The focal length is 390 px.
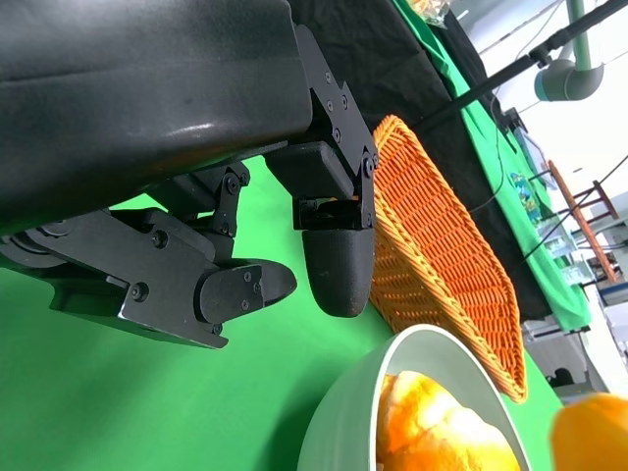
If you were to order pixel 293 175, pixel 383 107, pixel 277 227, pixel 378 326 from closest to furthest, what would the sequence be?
1. pixel 293 175
2. pixel 277 227
3. pixel 378 326
4. pixel 383 107

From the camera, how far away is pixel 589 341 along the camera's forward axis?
1.032 m

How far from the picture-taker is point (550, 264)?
2.809ft

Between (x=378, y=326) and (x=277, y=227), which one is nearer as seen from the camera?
(x=277, y=227)

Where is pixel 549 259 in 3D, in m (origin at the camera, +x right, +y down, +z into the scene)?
(0.512, 0.052, 0.856)

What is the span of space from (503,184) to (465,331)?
617 millimetres

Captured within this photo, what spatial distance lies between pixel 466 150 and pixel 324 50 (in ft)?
1.176

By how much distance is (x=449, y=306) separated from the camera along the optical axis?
1.052 ft

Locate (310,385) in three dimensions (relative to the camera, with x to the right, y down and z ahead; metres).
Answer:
(-0.008, 0.109, 0.282)

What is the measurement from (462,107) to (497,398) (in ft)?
2.013

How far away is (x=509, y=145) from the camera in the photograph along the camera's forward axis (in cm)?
99.1

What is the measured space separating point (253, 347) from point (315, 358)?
0.060 metres

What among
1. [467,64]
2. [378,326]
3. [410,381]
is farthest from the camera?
[467,64]

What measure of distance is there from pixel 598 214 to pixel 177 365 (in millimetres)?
1190

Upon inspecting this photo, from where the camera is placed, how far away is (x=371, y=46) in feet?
2.428

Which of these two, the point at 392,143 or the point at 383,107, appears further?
the point at 383,107

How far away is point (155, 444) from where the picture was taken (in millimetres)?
190

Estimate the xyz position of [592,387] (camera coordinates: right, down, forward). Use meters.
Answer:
(0.779, 0.433, 1.090)

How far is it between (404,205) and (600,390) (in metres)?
0.943

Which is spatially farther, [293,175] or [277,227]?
[277,227]

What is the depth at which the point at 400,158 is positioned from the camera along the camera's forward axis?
448mm

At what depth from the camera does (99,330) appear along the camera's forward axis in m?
0.193

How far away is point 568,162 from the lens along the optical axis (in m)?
1.604
